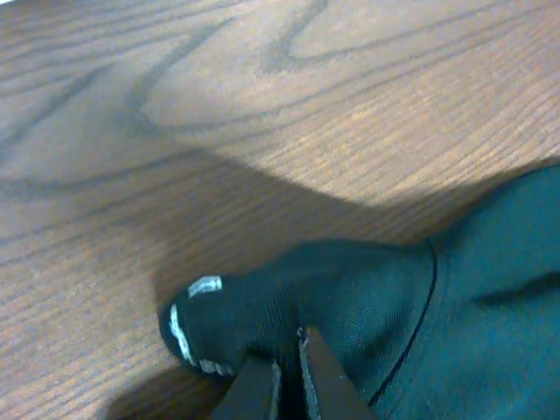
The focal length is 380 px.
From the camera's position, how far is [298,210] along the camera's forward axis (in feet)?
0.805

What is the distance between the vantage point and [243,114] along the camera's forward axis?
0.253 m

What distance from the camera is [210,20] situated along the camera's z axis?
10.40 inches

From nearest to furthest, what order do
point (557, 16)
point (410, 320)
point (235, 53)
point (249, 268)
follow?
1. point (410, 320)
2. point (249, 268)
3. point (235, 53)
4. point (557, 16)

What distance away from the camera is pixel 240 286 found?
0.656 feet

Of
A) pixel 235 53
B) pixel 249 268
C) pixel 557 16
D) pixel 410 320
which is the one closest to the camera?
pixel 410 320

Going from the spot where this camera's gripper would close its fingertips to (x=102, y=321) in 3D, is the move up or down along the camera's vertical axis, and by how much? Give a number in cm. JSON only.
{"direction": "down", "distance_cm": 2.8}

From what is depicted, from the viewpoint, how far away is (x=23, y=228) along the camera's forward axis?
0.706 ft

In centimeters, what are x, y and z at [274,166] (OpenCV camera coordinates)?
(-0.3, -2.9, 24.9)

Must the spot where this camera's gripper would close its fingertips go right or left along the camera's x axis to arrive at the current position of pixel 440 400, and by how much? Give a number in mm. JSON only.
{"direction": "right", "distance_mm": 89}

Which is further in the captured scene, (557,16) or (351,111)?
(557,16)

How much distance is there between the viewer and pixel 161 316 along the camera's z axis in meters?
0.215

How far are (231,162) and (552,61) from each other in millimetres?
289

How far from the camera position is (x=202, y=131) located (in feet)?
0.806

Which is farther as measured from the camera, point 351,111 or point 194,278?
point 351,111

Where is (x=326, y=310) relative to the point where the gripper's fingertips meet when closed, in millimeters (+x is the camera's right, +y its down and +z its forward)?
(22, 18, 99)

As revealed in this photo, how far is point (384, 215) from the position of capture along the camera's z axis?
25.5cm

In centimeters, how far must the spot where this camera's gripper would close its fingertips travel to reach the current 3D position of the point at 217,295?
11.1

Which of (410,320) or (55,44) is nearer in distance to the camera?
(410,320)

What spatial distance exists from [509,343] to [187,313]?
0.191m

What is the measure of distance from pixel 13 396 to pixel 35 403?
11 mm

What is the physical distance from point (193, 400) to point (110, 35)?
0.759 feet

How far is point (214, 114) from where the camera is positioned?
249 mm

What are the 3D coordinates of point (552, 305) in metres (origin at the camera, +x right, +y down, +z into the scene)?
(0.173, 0.060, 0.233)

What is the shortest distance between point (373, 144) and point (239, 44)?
4.58 inches

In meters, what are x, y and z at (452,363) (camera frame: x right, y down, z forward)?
(0.100, 0.089, 0.215)

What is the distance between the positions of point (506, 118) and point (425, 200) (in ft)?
0.343
